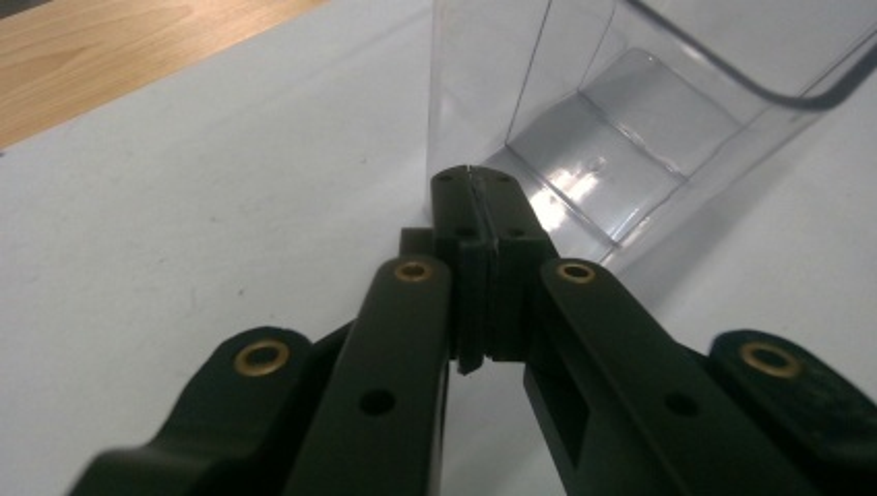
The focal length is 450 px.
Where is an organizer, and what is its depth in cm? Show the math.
Position in the image: (621, 114)
Edges: (431, 134), (795, 134)
Apparent span = 795 - 431 = 364 px
Physical span: about 14.4 cm
Depth = focal length * physical span / apparent span = 450 * 14.4 / 364 = 17.8 cm
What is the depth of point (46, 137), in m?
0.158
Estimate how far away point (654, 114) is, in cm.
17.6
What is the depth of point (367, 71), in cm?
17.9
